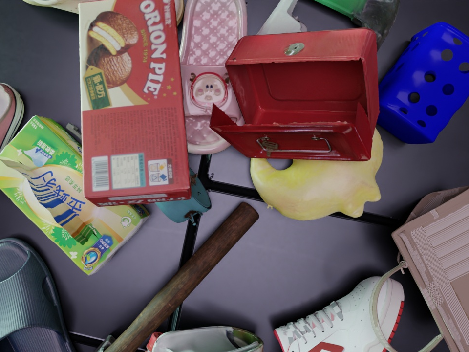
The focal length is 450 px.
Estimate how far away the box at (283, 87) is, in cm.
51.0
